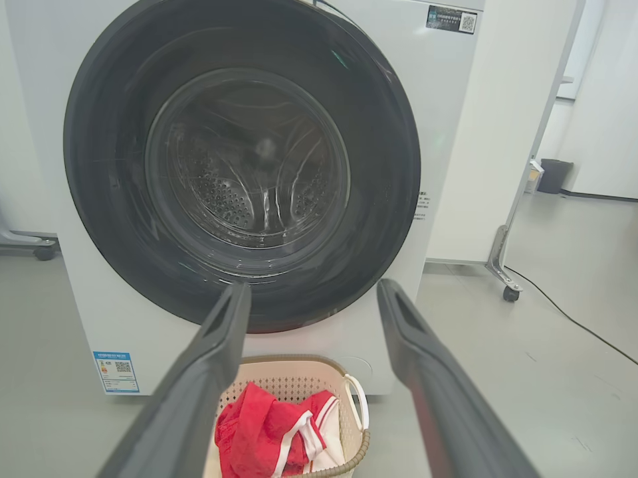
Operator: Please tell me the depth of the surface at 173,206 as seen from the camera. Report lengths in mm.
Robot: 492 millimeters.
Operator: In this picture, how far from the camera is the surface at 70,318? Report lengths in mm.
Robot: 754 millimeters.
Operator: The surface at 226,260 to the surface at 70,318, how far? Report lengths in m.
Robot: 0.533 meters.
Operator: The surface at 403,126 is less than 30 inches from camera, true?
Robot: Yes.
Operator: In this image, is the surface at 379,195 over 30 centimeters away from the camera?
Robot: Yes.
